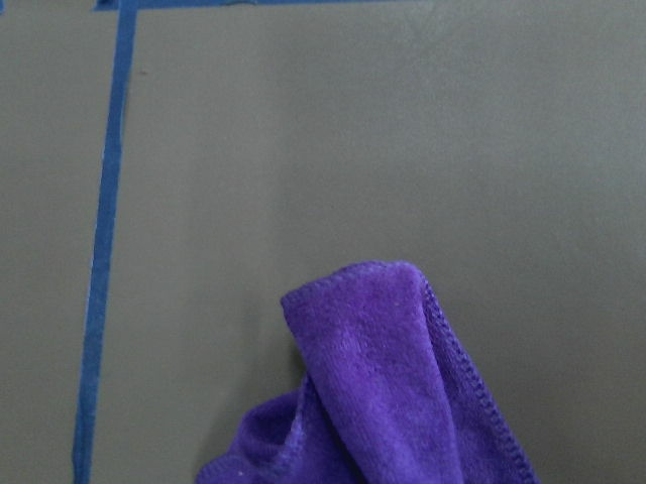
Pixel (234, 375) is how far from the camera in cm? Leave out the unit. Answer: 21.1
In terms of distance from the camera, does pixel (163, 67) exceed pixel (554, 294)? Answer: yes
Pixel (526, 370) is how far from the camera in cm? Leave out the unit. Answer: 19.3
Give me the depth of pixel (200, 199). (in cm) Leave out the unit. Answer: 22.0
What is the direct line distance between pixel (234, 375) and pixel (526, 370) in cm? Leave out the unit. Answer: 12.5
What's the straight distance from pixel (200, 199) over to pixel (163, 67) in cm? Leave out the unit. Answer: 6.9
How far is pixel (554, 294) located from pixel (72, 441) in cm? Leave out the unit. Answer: 22.8
